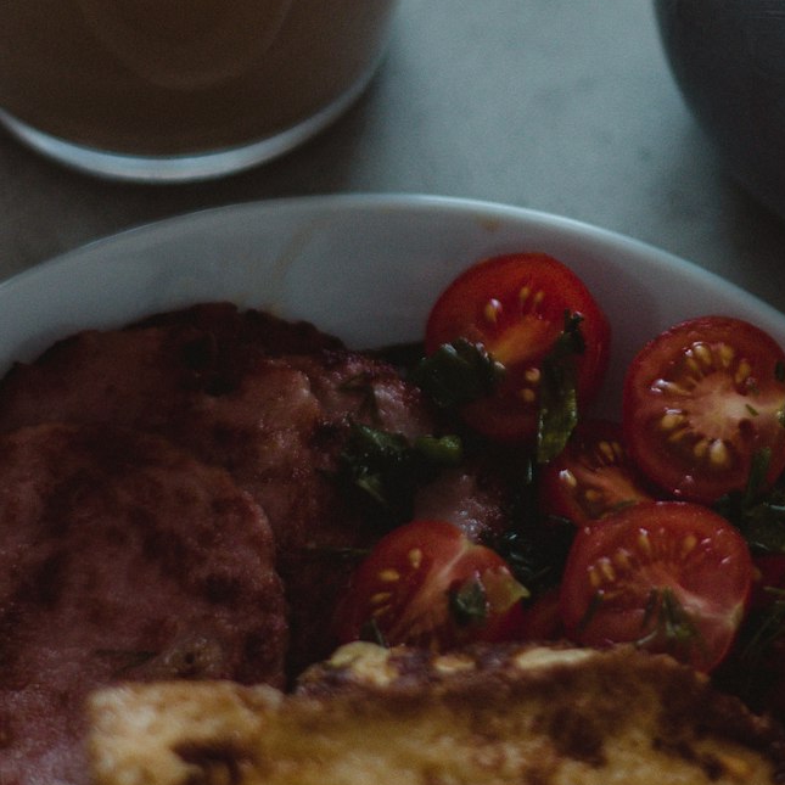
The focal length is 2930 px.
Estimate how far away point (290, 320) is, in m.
0.422
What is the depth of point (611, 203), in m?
0.463
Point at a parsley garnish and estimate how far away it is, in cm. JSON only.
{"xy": [559, 391], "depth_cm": 40.3}
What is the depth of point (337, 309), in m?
0.423
